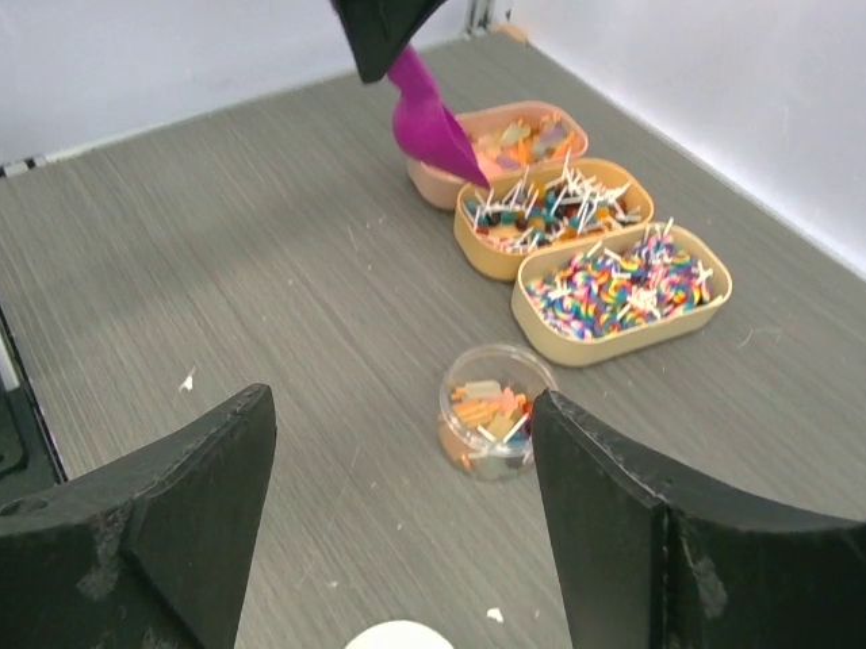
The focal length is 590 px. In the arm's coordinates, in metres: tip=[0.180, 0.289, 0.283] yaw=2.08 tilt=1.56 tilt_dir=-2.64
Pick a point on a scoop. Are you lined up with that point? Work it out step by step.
Scoop: at (435, 142)
Going straight down, the gripper lands at: (375, 637)
Gap right in the picture ≈ 0.029 m
Gap up in the picture ≈ 0.291 m
Picture right, in the arm's axes = (cos(yaw), sin(yaw)) = (cos(2.08), sin(2.08)) = (-0.487, 0.873)
Picture up, in the arm's axes = (-sin(yaw), cos(yaw)) = (-0.873, -0.487)
Move = gap right × picture right + gap up × picture up = 0.029 × (-0.487, 0.873) + 0.291 × (-0.873, -0.487) = (-0.268, -0.116) m
Target = tip + move = (0.180, 0.289) + (-0.268, -0.116) = (-0.088, 0.173) m
Distance to move = √((-0.268)² + (-0.116)²) = 0.292 m
Lined up (within 0.02 m)? 0.292 ≥ 0.02, so no
